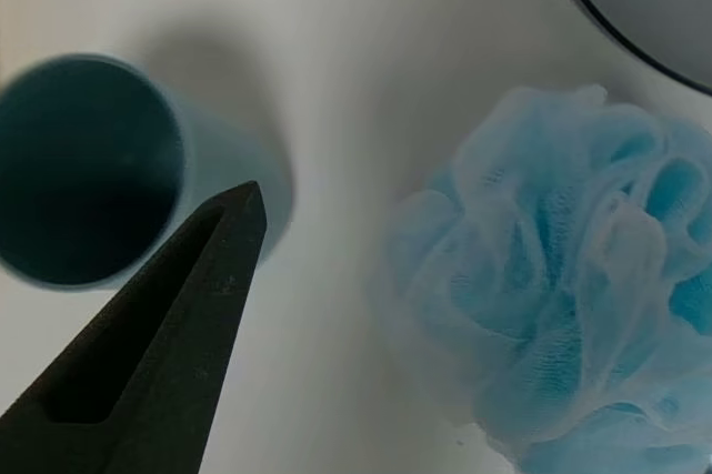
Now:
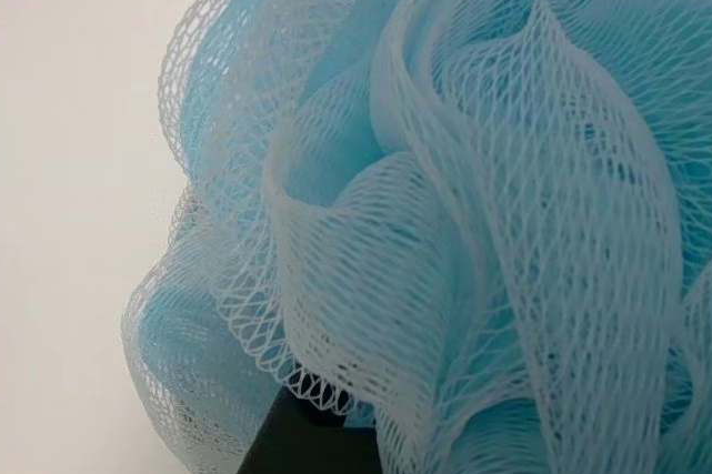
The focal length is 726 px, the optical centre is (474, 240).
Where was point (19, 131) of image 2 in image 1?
out of view
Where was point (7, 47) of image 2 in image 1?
out of view
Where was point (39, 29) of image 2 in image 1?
out of view
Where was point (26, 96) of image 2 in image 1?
out of view
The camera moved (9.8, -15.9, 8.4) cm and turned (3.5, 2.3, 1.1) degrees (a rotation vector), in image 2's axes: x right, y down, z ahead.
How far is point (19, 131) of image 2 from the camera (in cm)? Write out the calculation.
Same point in image 1: out of view, so can't triangulate
Depth by eye: about 26.8 cm
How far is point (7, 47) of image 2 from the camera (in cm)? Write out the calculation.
Same point in image 1: out of view, so can't triangulate
Depth by eye: about 27.5 cm
